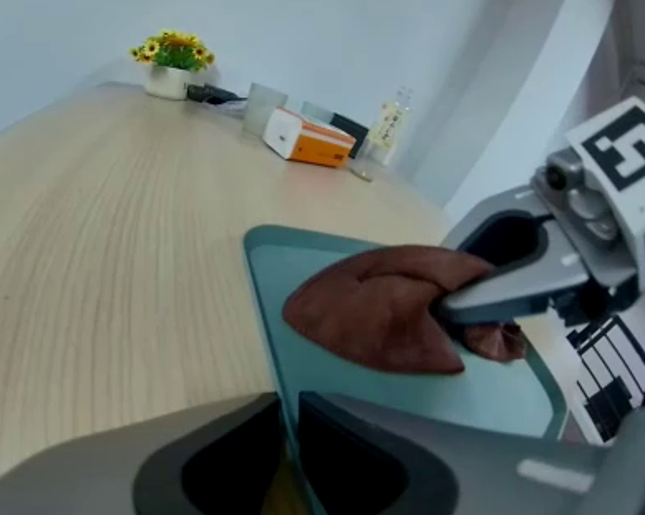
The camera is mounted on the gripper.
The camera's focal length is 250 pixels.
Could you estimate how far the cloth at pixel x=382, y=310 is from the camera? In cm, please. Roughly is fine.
15 centimeters

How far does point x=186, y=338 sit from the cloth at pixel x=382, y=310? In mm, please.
115 millimeters

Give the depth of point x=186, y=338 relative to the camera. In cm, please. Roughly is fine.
11 centimeters

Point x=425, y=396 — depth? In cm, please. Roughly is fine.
15 centimeters

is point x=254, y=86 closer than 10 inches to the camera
no

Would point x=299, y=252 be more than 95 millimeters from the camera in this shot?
yes

